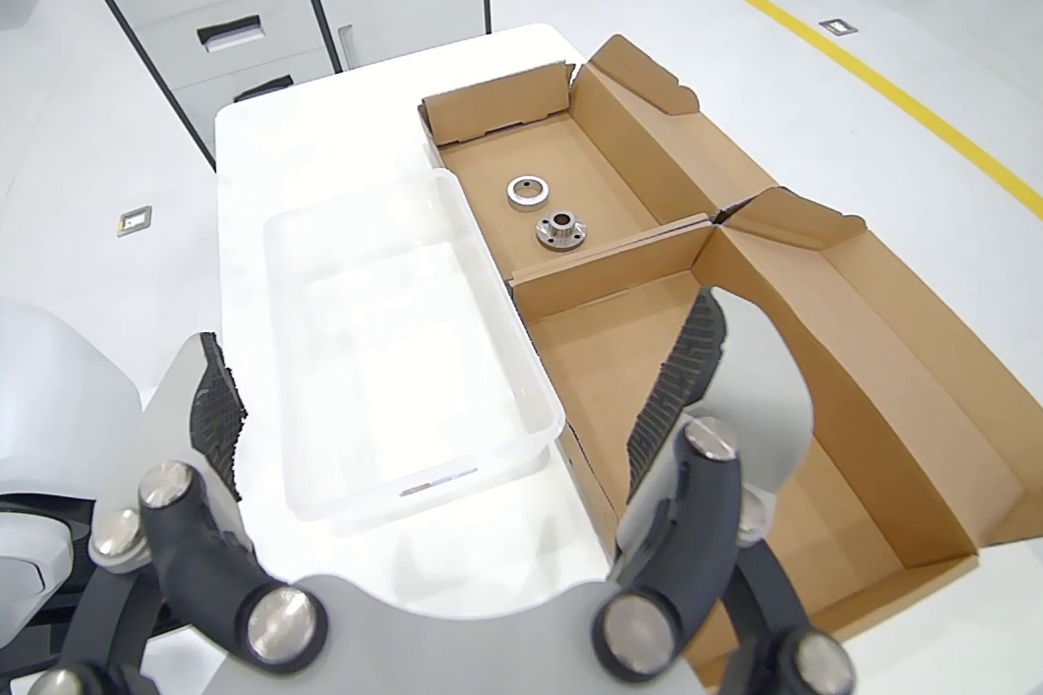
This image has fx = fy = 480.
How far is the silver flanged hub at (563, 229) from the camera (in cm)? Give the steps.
Physical span ≈ 5.4 cm
Opposite edges: (537, 238), (583, 223)
Span in pixels = √((583 - 537)² + (238 - 223)²) = 48 px
Depth = focal length · physical span / span in pixels = 480 · 5.4 / 48 = 54.0 cm
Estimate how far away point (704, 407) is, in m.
0.078
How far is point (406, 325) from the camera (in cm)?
49.7
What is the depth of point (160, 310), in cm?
134.8
